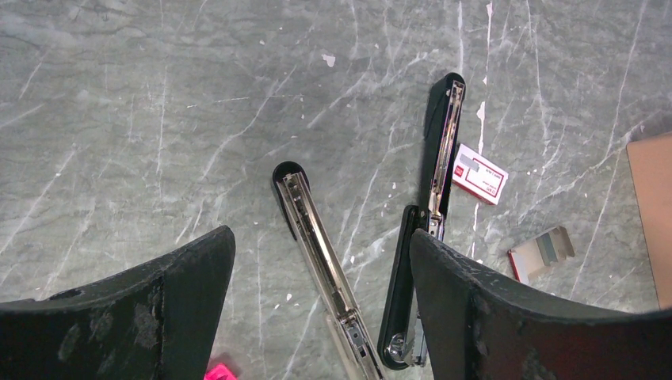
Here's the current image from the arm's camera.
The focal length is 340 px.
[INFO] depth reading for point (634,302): 0.435 m.
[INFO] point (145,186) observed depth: 0.272 m.
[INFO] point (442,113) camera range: 0.327 m.
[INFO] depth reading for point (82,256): 0.258 m.
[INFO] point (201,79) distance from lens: 0.288 m.
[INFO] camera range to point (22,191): 0.248 m.
